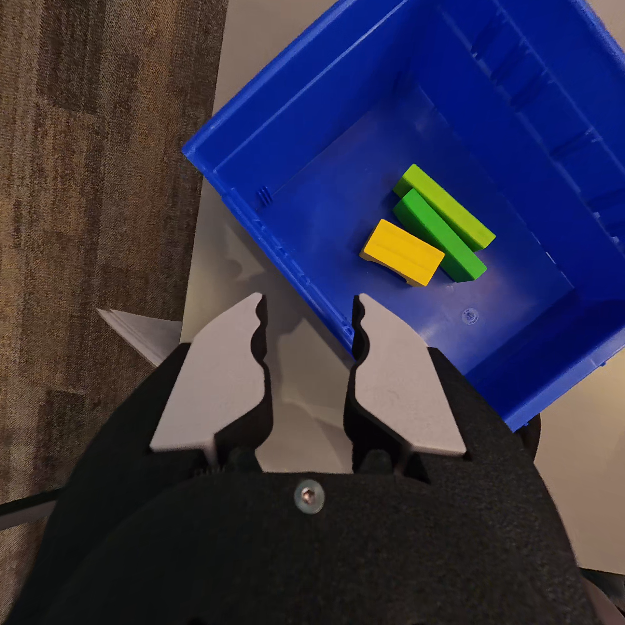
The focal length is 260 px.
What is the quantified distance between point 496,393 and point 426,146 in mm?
231

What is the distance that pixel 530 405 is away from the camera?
0.203 metres

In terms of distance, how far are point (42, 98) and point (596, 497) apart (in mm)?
1647

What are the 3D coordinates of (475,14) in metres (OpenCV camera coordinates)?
(0.106, -0.193, 0.170)

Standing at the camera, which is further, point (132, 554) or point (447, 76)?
point (447, 76)

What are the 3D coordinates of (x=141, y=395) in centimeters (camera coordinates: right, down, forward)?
(-4.7, 2.3, 7.3)

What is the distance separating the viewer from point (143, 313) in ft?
3.175

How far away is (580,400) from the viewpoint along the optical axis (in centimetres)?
27.5

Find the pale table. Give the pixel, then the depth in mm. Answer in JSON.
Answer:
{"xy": [304, 429], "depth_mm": 273}

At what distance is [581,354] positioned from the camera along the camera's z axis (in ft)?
0.667

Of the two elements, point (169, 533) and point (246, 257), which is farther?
point (246, 257)

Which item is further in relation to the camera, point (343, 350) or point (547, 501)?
point (343, 350)

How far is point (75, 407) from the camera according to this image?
3.285 ft

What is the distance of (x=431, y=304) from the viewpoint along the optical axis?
0.826 feet

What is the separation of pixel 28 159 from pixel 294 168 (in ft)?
4.088

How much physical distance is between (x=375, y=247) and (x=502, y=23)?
0.152m

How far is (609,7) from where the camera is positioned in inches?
9.21

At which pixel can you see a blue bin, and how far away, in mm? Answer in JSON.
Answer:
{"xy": [304, 111], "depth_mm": 180}

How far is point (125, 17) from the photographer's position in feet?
2.836
